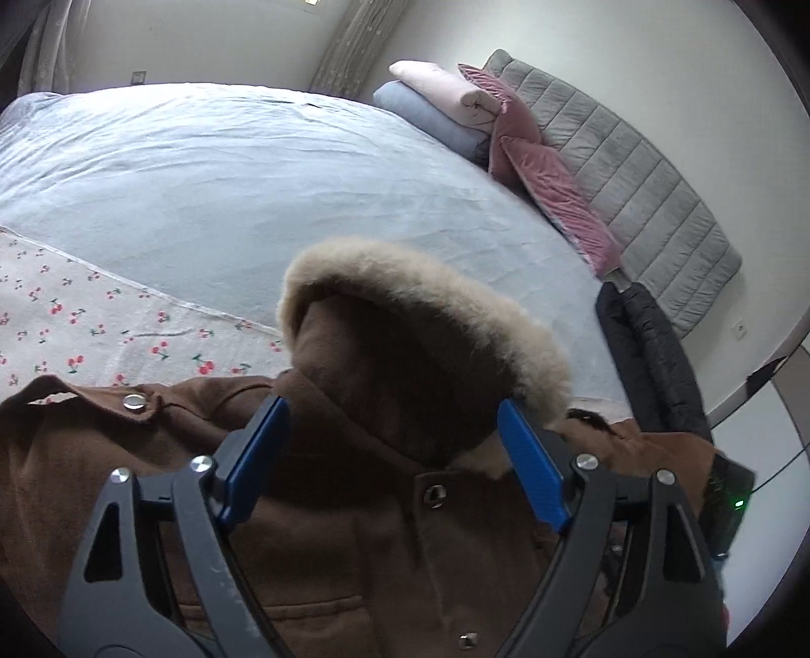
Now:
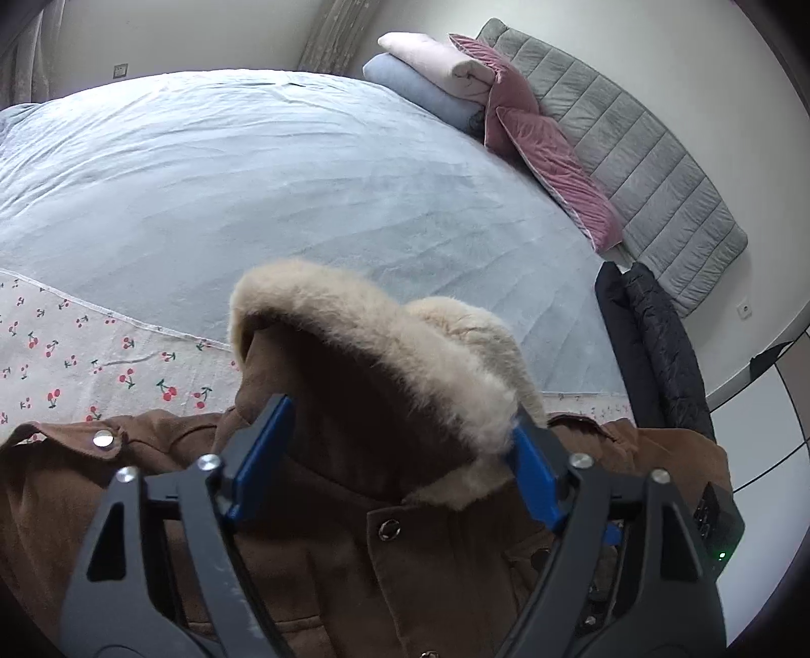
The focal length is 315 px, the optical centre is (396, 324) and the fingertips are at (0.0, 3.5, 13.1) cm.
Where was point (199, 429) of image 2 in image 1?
[253, 388]
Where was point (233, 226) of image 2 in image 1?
[267, 224]
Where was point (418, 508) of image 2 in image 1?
[462, 475]
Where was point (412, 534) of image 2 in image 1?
[456, 501]
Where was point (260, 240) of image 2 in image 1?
[294, 239]
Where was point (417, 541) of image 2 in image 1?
[460, 510]
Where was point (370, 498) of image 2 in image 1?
[418, 463]
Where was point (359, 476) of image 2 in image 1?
[409, 439]
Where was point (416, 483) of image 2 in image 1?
[460, 448]
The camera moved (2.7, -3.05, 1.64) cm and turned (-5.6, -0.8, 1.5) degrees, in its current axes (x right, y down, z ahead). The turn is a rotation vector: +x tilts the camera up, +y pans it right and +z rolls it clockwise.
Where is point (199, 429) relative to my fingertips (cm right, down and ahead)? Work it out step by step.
Same point in image 1: (253, 388)
Lens distortion: too large to triangulate
Depth: about 14.6 cm
Right of the camera: about -11.3 cm
Down from the camera: about 6.0 cm
From the fingertips = (right, down, depth) - fingertips = (-11.3, 6.0, 14.6) - (0.0, 3.5, 13.1) = (-11.3, 2.5, 1.5) cm
Between the fingers? no
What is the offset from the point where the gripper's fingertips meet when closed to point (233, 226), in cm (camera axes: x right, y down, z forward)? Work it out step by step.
Same point in image 1: (267, 224)
Lens distortion: too large to triangulate
Depth: about 25.8 cm
Right of the camera: about -15.4 cm
Down from the camera: about -9.2 cm
From the fingertips = (right, down, depth) - fingertips = (-15.4, -9.2, 25.8) - (0.0, 3.5, 13.1) = (-15.4, -12.7, 12.7) cm
Between the fingers? no
